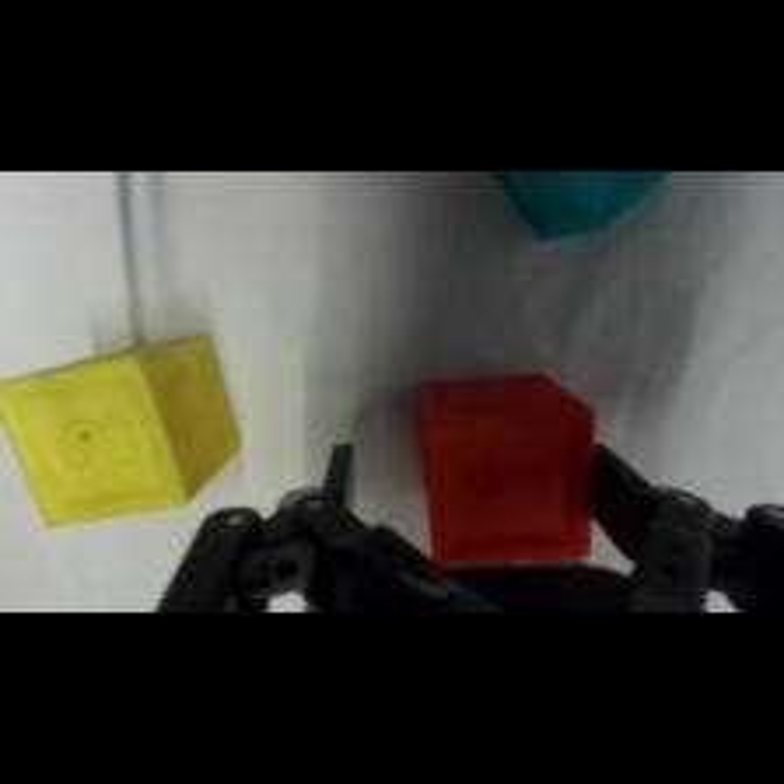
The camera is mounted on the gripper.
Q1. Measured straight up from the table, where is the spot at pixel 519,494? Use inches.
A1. 2.0 in

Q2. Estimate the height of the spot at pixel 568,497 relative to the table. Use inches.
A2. 2.0 in

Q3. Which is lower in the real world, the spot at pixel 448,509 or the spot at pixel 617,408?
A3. The spot at pixel 617,408

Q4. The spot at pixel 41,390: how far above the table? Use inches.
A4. 2.0 in

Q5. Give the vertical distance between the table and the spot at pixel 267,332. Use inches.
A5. 0.0 in

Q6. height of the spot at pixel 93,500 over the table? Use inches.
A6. 2.0 in

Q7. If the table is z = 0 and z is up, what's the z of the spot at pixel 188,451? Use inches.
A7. 1.6 in

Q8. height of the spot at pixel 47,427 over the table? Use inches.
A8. 2.0 in

